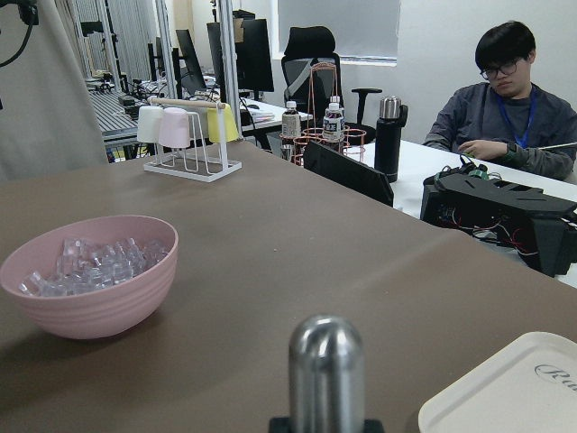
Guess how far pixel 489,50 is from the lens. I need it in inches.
Approximately 64.2 in.

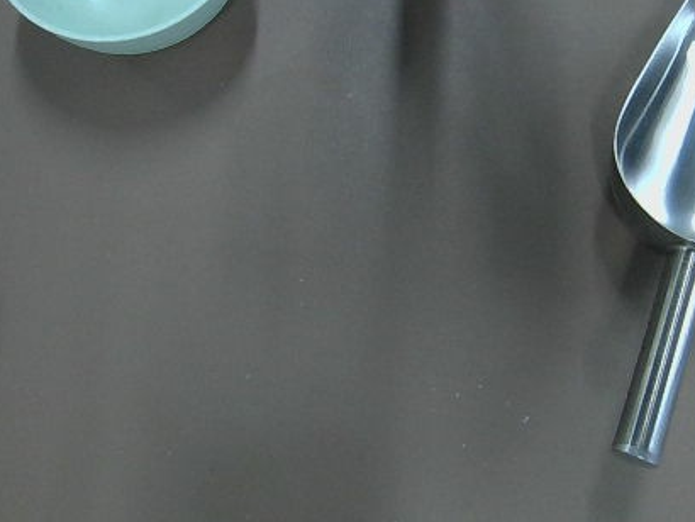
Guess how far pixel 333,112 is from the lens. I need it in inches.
Approximately 16.1 in.

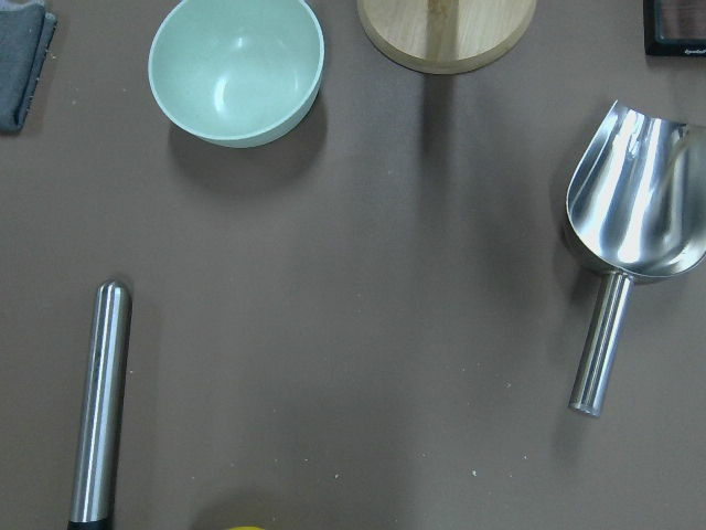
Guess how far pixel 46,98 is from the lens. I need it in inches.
Approximately 17.9 in.

